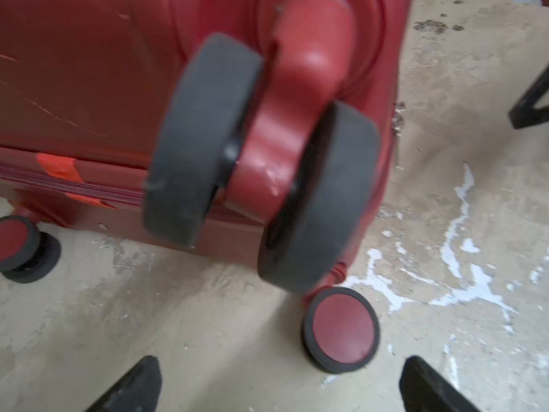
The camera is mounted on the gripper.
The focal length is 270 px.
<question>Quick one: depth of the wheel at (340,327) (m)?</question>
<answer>0.197 meters</answer>
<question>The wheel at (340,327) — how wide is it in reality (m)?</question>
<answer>0.057 meters</answer>
